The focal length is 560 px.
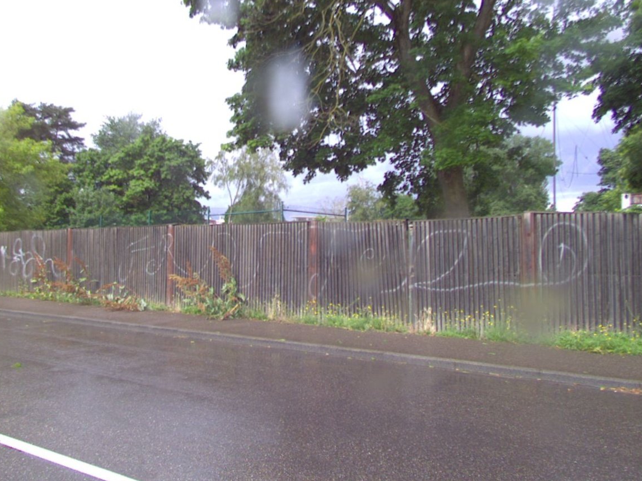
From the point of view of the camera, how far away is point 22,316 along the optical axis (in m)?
12.4

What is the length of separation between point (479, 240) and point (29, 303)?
39.2ft

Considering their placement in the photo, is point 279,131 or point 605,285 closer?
point 605,285

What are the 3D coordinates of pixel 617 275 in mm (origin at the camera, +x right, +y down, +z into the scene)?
(4390, 510, 9312)

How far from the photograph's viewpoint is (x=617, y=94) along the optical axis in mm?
26494

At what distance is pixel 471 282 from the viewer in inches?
403

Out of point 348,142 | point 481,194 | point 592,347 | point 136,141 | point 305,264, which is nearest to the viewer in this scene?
point 592,347

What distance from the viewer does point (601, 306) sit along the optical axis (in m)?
9.42

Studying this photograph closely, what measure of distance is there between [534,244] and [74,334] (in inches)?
425

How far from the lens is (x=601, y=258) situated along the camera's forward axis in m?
9.44

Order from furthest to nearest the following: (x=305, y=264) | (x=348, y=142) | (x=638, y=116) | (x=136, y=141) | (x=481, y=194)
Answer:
(x=136, y=141) > (x=638, y=116) > (x=481, y=194) > (x=348, y=142) > (x=305, y=264)

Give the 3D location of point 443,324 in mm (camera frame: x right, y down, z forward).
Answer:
(2106, 1435, 10381)

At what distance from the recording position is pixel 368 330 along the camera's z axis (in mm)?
10544

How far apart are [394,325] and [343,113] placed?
294 inches

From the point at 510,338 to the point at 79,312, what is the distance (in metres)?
9.40

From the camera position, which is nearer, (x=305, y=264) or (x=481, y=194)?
(x=305, y=264)

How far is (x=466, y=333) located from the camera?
10.2 m

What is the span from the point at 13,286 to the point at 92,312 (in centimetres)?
601

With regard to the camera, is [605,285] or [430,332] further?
[430,332]

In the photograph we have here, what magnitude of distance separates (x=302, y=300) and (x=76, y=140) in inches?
2827

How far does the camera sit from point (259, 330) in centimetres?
1173

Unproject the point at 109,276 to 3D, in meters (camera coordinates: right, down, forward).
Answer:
(-5.72, 0.96, 14.48)

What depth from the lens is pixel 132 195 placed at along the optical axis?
209 feet
